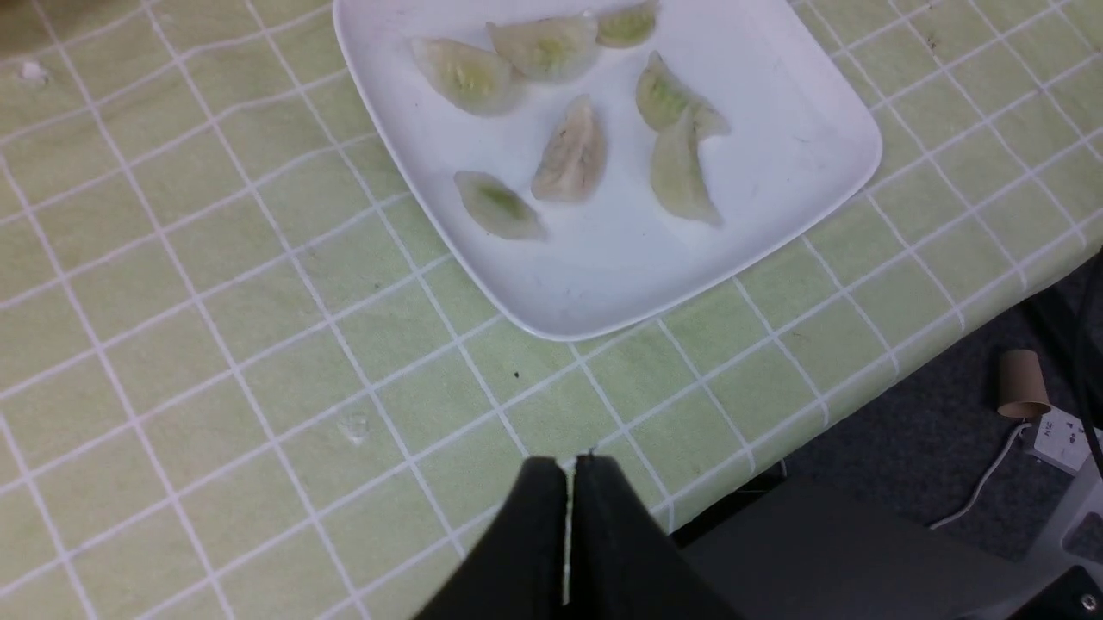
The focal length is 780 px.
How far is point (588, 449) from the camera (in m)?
0.37
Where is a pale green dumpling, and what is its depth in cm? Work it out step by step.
Pixel: (495, 207)
Edges: (457, 173), (532, 239)
Apparent size = √((532 - 457)² + (239 - 173)²) = 100 px
Actual size ≈ 4.9 cm
Depth = focal length × actual size / apparent size = 780 × 4.9 / 100 = 38.2 cm
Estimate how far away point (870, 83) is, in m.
0.46
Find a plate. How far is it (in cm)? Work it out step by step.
Pixel: (626, 259)
Edges: (401, 170), (874, 170)
Apparent size = 874 - 401 = 473 px
Actual size ≈ 24.5 cm
Depth = focal length × actual size / apparent size = 780 × 24.5 / 473 = 40.4 cm
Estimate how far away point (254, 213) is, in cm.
38.0
